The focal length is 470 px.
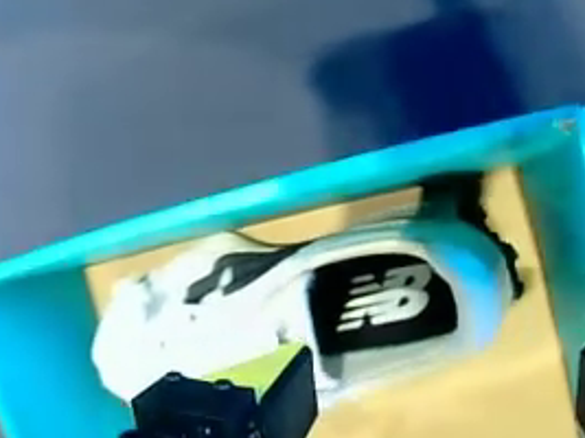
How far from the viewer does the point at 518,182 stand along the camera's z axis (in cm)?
26.7

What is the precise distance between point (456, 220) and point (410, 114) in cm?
8.9

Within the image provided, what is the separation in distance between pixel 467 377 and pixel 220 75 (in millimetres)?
276

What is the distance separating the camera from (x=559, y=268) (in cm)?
22.9

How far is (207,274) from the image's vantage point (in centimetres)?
27.7

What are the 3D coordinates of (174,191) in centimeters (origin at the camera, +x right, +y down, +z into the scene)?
(-9.2, -1.9, 34.8)

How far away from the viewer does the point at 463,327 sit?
182mm

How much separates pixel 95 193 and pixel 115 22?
0.144m

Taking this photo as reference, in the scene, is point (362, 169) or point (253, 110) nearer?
point (362, 169)

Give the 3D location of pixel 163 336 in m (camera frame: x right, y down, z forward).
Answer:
(-0.080, 0.068, 0.264)

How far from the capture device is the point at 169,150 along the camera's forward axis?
34.8cm

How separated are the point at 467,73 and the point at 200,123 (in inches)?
7.66

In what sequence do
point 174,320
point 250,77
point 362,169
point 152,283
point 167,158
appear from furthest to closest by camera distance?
point 167,158
point 250,77
point 152,283
point 174,320
point 362,169

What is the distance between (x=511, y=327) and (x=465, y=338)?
4.45 inches

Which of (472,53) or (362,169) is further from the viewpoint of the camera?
(472,53)

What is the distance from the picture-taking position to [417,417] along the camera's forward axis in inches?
11.80

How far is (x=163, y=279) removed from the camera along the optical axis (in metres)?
0.291

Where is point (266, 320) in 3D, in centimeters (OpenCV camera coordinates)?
(-1.4, 4.8, 21.7)

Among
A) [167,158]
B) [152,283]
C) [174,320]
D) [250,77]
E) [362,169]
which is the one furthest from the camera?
[167,158]

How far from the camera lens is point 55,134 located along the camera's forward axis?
1.281 ft

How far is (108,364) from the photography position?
29.6 cm

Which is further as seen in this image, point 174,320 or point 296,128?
point 296,128

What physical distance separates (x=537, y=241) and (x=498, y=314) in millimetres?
108
